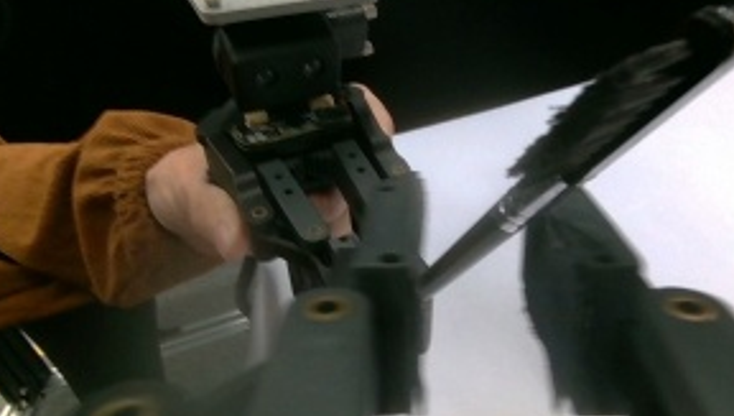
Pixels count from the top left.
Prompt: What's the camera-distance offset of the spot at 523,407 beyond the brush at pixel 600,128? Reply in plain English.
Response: Estimated 7.6 inches.

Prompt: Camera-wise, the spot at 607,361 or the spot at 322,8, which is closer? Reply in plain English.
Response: The closer one is the spot at 607,361.

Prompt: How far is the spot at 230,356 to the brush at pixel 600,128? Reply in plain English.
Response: Around 55.0 inches, point to point.

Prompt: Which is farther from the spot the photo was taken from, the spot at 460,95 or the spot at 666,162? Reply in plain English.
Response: I think the spot at 460,95.

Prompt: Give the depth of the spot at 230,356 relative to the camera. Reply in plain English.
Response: It's about 53.9 inches away.

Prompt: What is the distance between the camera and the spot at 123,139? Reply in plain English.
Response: About 12.7 inches from the camera.

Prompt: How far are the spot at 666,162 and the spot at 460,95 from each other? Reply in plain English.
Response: I get 18.5 inches.

